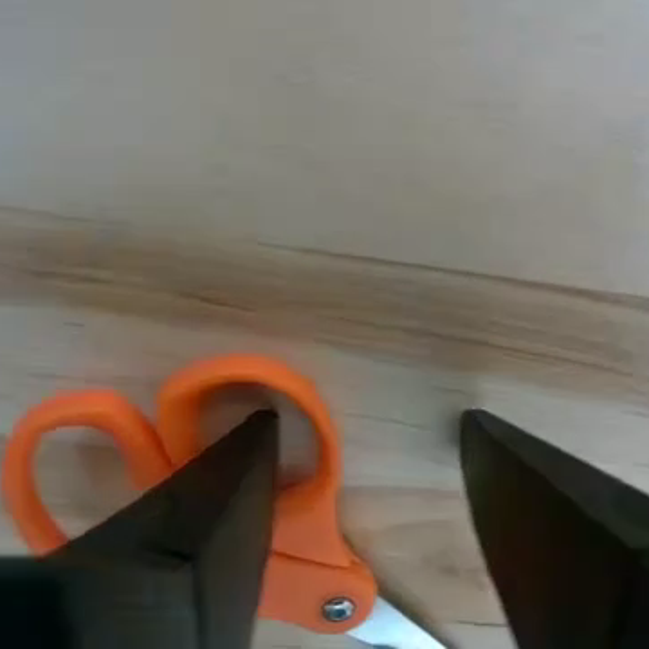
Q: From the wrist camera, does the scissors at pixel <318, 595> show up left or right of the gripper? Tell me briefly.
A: With the gripper as reference, the scissors at pixel <318, 595> sits to the left.
